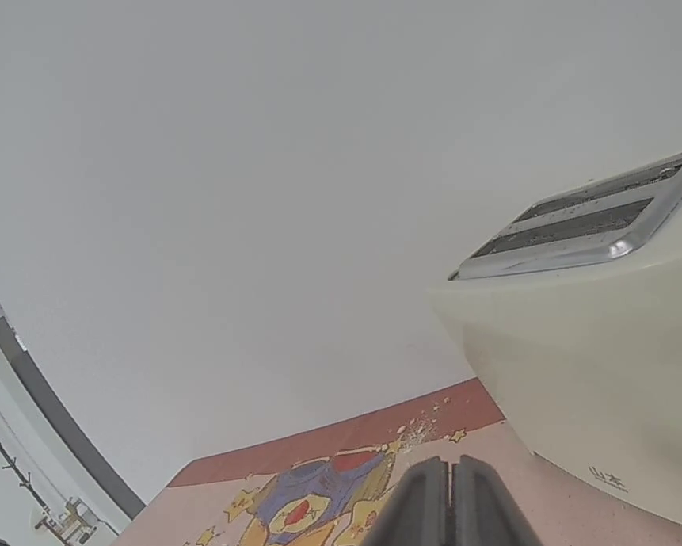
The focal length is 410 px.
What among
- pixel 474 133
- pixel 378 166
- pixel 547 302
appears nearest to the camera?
pixel 547 302

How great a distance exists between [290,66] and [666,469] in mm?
457

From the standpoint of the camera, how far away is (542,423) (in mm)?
212

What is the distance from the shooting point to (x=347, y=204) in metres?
0.442

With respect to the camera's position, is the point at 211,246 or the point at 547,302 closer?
the point at 547,302

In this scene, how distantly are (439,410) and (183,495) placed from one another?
638 mm

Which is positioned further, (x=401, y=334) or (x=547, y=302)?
(x=401, y=334)

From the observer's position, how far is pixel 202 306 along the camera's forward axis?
668mm

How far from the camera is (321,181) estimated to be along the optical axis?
1.467 feet

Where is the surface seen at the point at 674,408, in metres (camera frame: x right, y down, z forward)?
(0.111, 0.050, 0.107)

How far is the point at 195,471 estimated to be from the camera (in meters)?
0.896

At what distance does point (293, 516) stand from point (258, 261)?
315mm

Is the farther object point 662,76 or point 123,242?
point 123,242

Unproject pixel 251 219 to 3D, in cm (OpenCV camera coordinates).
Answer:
(-11.4, -6.6, 52.9)

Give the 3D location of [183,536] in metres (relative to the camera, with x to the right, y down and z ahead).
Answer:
(-0.270, 0.413, 0.598)

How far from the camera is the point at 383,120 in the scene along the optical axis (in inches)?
14.98

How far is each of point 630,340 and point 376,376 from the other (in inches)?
16.98

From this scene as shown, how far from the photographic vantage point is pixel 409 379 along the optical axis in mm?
501

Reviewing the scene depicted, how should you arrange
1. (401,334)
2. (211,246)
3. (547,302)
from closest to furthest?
1. (547,302)
2. (401,334)
3. (211,246)

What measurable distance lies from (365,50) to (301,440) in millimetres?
565

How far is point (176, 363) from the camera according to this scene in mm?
805

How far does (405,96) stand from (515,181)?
12.8cm

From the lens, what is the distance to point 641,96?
0.247 metres
